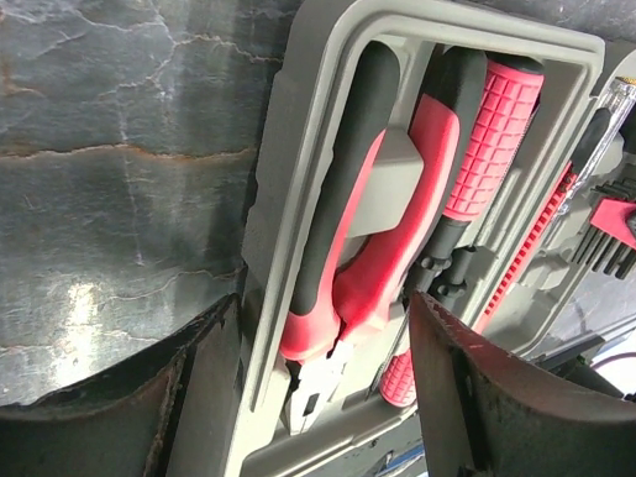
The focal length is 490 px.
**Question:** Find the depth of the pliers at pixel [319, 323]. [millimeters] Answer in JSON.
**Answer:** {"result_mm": 149}

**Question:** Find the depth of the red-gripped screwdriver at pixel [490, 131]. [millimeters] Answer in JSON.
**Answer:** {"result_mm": 150}

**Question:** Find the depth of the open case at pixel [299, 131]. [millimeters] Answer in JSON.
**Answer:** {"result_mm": 104}

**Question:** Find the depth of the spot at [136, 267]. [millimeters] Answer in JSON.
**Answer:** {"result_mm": 132}

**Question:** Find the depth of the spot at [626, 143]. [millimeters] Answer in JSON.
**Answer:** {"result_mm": 237}

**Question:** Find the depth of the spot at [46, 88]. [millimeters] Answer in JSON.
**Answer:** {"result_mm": 95}

